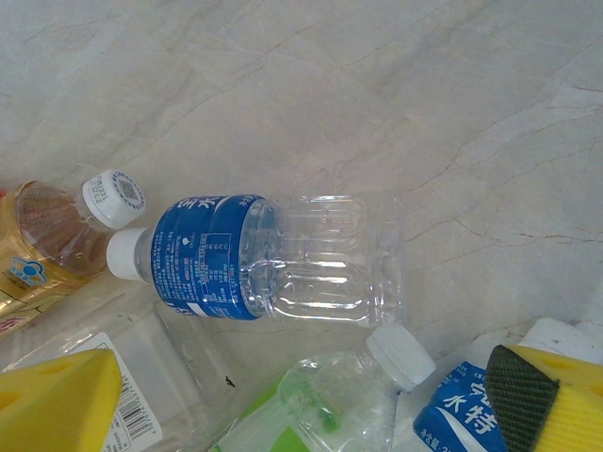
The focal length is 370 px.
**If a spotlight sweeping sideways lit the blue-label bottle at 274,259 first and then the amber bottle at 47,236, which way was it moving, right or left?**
left

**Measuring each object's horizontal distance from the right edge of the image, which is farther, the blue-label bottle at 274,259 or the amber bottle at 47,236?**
the amber bottle

